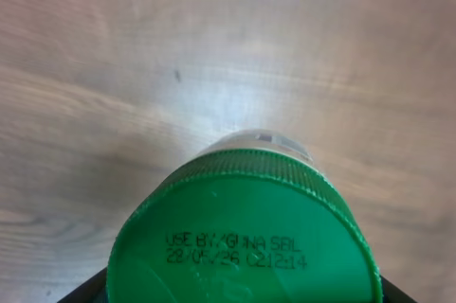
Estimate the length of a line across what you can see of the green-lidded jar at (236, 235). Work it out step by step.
Actual size ≈ 5.5 cm
Endpoints: (117, 236), (361, 235)
Size in pixels = √((361 − 117)² + (236 − 235)²) = 244 px
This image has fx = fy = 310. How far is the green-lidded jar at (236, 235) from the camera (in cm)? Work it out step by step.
Distance = focal length × actual size / size in pixels = 310 × 5.5 / 244 = 7.0 cm
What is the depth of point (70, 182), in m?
0.371
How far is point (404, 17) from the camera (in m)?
0.467
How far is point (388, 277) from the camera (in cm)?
51.5
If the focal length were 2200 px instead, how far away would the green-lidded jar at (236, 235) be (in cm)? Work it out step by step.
Distance = focal length × actual size / size in pixels = 2200 × 5.5 / 244 = 49.6 cm
